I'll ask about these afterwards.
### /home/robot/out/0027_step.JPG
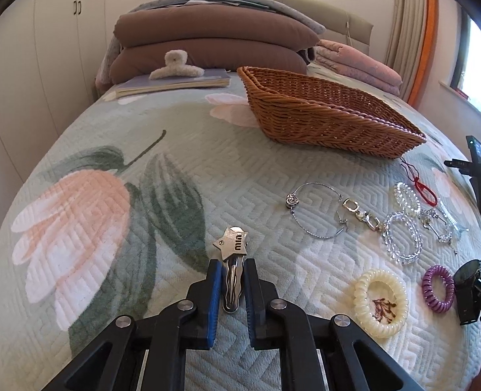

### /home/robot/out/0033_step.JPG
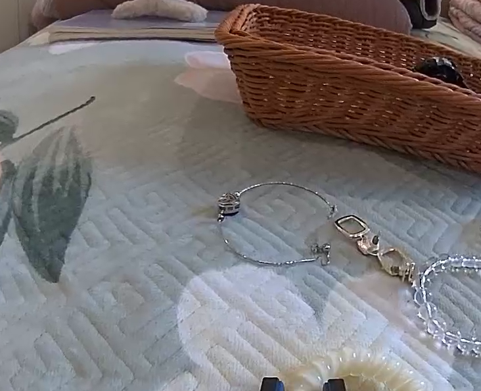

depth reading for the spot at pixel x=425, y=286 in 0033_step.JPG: 16.8 centimetres.
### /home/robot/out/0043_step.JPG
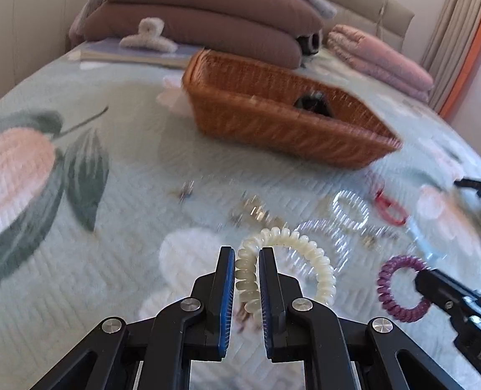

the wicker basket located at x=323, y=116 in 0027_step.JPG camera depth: 18.1 centimetres.
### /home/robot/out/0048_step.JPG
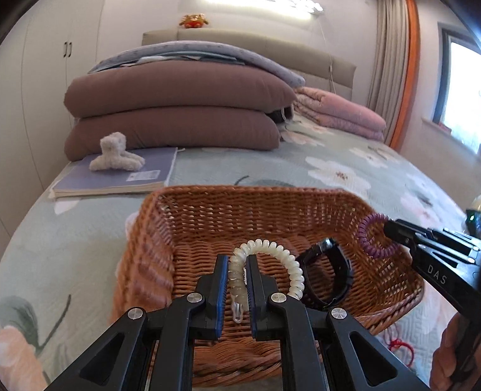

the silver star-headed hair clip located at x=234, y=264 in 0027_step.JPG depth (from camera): 12.0 centimetres.
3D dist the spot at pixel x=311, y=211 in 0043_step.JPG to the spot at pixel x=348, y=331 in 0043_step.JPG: 18.6 centimetres.
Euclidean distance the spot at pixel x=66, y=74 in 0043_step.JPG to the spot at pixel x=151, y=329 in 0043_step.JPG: 47.5 centimetres.
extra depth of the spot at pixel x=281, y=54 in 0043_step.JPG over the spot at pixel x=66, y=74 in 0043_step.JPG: 27.4 centimetres.
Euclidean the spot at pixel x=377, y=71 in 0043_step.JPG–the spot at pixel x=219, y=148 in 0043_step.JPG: 129.5 centimetres.
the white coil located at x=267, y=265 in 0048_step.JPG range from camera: 19.8 centimetres.
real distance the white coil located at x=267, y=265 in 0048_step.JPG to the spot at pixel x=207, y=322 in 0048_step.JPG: 14.6 centimetres.
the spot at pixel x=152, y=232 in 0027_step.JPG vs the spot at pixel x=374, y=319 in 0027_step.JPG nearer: The spot at pixel x=374, y=319 in 0027_step.JPG.
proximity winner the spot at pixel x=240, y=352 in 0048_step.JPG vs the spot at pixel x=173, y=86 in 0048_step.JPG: The spot at pixel x=240, y=352 in 0048_step.JPG.
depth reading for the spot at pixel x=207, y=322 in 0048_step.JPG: 6.1 centimetres.
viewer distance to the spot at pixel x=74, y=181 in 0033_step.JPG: 21.1 centimetres.
